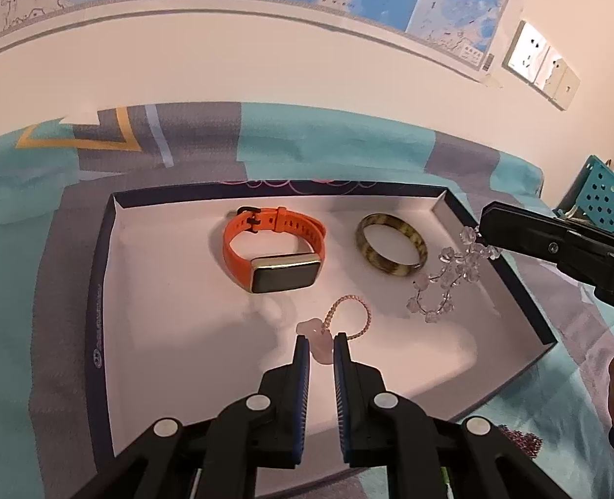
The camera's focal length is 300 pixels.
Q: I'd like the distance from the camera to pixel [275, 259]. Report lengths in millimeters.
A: I'd say 169 mm.
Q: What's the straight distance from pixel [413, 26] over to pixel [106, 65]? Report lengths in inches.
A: ~12.4 in
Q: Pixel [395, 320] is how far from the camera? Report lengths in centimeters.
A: I'd estimate 19.0 cm.
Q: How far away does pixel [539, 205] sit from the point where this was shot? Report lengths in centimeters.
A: Around 43.6 cm.
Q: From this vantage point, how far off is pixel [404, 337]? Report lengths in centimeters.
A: Close to 18.3 cm.
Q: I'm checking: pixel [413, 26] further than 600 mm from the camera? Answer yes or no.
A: no
